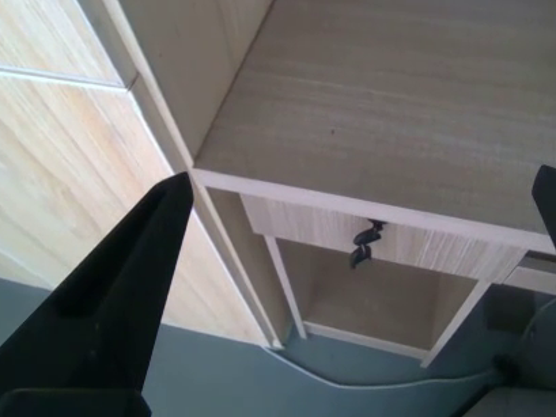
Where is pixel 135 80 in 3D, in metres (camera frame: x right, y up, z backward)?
(-0.094, 0.085, -0.304)

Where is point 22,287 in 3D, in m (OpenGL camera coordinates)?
(-0.590, -0.183, -1.085)

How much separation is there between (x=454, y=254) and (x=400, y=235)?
0.061 meters

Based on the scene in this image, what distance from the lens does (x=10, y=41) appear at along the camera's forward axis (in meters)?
0.288

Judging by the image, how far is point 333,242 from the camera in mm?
457

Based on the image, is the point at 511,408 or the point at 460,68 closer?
the point at 460,68

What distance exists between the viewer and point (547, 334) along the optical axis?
88.4 cm

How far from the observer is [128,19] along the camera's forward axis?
0.894 ft

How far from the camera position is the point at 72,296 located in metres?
0.088

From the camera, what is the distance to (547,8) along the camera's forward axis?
44.4 cm

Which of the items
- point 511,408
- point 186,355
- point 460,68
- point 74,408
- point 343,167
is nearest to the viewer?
point 74,408

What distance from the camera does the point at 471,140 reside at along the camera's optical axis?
1.181ft

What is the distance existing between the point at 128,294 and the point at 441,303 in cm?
75.5

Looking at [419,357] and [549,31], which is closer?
[549,31]

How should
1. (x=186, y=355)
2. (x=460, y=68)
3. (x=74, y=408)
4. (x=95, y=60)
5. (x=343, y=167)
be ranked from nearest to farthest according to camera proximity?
1. (x=74, y=408)
2. (x=95, y=60)
3. (x=343, y=167)
4. (x=460, y=68)
5. (x=186, y=355)

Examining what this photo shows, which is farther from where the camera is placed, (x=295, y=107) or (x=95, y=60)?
(x=295, y=107)

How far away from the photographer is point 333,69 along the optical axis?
416mm

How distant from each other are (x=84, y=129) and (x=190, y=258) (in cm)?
22.6

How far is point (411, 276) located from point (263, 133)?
595 millimetres

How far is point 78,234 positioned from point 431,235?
419 millimetres

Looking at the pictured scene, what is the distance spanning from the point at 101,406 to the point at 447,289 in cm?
70.9

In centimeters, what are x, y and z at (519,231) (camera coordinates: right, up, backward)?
(17.8, -1.7, -31.1)

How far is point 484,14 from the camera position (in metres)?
0.448
